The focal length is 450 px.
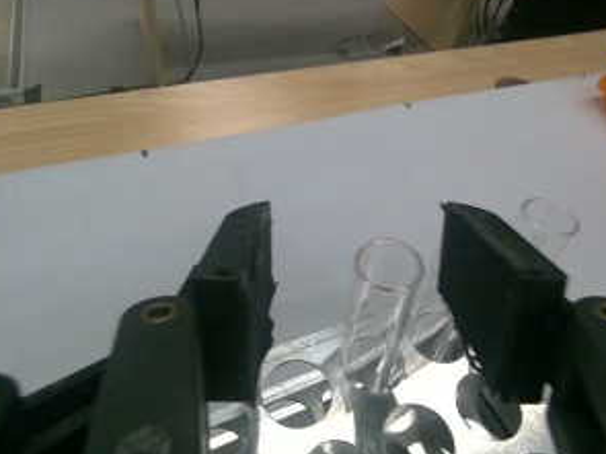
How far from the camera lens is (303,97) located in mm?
378

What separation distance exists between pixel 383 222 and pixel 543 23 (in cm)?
132.9

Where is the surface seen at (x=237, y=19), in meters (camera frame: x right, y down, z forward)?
(-0.284, -0.899, 1.932)

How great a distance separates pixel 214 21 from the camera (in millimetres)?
1899

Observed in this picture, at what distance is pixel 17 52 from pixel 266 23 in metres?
0.961

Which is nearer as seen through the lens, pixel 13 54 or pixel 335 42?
pixel 13 54

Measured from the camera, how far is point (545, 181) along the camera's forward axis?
0.303 m

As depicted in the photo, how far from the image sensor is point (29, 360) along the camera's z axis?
18.6cm

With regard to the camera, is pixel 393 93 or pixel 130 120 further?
pixel 393 93

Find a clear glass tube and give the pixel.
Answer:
[383,309]

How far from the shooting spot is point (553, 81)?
0.403 meters

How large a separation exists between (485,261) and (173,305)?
57 millimetres

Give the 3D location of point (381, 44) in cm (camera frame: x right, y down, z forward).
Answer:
(33.6, -78.6, 190.8)

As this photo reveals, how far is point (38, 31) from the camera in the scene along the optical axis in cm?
174.7

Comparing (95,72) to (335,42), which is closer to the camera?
(95,72)

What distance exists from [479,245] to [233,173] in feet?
0.687

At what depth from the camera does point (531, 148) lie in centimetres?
32.7

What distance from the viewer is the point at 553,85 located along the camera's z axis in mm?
397
